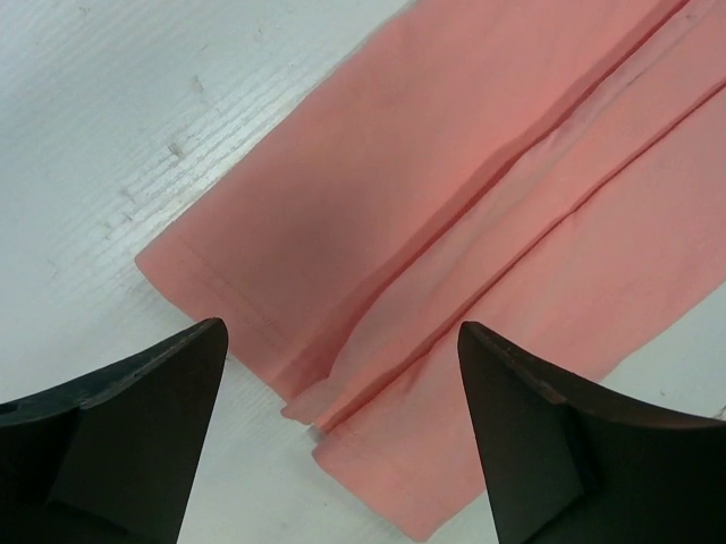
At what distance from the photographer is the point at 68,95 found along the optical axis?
7.33 inches

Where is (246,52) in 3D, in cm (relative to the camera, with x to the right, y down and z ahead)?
(-4.9, -10.0, 19.4)

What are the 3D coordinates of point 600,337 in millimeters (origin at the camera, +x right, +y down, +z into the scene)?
(140, 33, 255)

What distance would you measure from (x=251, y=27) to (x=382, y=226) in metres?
0.106

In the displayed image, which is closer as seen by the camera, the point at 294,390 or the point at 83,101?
the point at 83,101

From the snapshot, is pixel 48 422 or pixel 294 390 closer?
pixel 48 422

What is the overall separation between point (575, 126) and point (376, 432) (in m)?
0.189

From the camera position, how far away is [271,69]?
0.648 ft

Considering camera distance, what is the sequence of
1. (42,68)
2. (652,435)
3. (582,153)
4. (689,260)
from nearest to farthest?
(652,435)
(42,68)
(582,153)
(689,260)

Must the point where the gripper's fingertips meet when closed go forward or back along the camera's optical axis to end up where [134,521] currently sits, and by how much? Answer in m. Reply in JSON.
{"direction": "back", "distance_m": 0.058}

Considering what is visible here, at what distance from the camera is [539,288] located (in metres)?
0.241

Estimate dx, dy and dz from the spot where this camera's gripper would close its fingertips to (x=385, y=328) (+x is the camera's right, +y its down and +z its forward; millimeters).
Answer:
(19, 8, 80)

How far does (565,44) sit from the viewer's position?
21.7 cm

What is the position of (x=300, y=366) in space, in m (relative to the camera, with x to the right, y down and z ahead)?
(-0.030, 0.044, 0.226)

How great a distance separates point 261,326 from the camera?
21.9 centimetres

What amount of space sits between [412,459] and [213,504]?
0.111m

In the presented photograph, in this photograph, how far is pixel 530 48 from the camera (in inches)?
8.43

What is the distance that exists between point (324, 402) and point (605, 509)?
164 millimetres

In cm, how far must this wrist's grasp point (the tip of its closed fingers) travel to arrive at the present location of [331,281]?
7.4

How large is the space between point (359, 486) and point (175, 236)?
0.531ft

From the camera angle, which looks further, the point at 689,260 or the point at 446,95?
the point at 689,260

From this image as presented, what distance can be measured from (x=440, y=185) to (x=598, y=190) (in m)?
0.089

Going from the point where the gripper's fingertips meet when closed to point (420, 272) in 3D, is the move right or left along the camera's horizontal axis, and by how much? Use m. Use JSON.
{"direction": "right", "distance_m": 0.036}

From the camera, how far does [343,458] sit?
0.238 m

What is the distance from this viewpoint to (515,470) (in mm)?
98

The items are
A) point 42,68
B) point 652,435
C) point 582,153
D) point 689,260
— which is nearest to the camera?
point 652,435

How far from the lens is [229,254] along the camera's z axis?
21.0 cm
